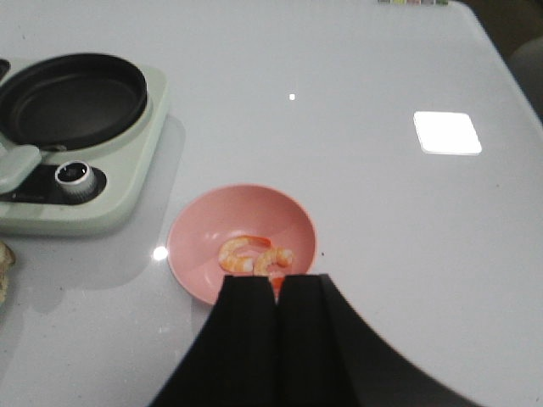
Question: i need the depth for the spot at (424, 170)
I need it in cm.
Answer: 51.6 centimetres

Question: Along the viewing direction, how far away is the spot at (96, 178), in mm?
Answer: 409 millimetres

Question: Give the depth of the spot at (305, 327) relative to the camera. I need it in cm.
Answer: 9.3 centimetres

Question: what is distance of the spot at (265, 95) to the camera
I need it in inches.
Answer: 23.8 inches

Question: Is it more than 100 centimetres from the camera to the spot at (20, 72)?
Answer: no

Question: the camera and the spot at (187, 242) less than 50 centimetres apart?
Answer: yes

